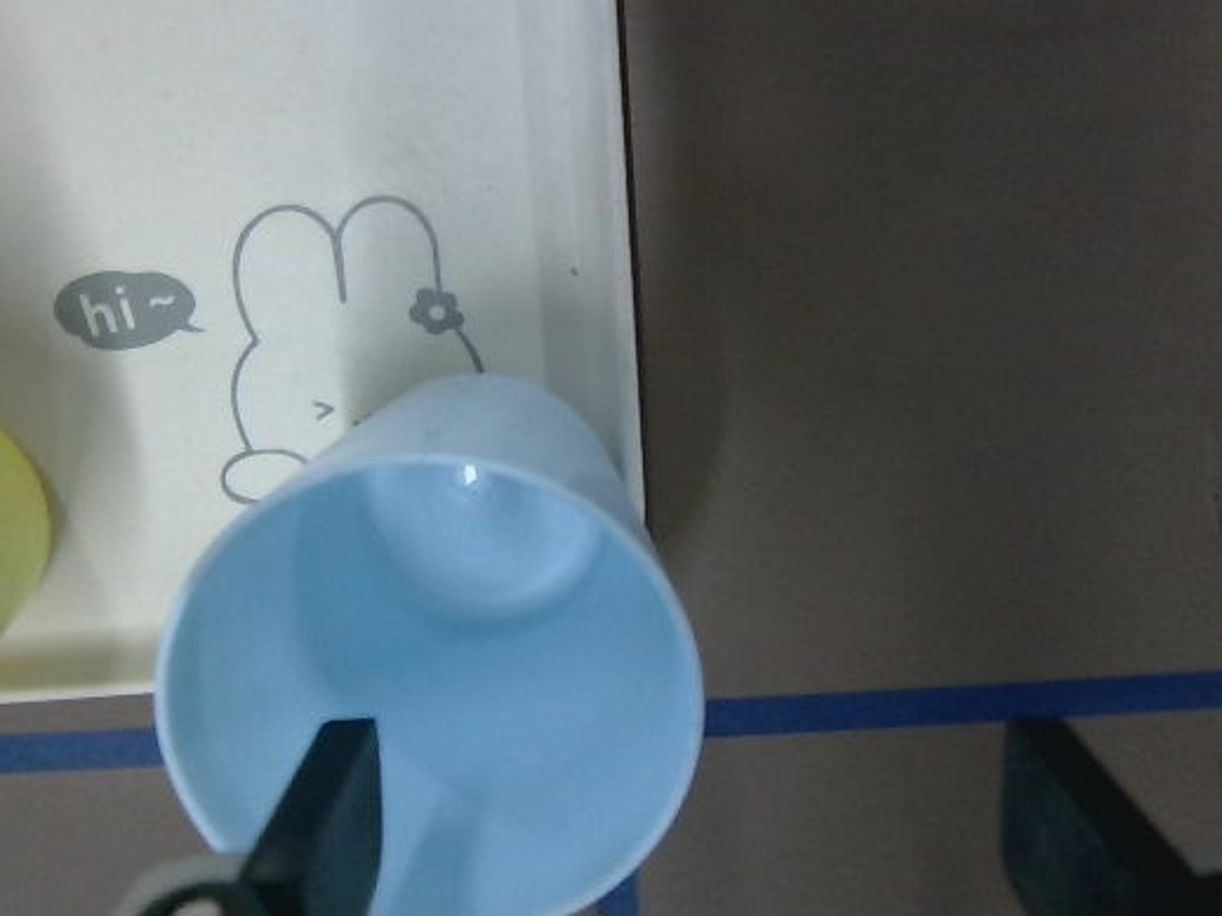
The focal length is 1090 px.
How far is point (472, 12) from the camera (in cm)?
21.1
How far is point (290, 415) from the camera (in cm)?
22.9
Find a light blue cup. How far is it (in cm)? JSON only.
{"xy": [434, 658], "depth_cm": 22.0}
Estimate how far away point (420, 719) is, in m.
0.203
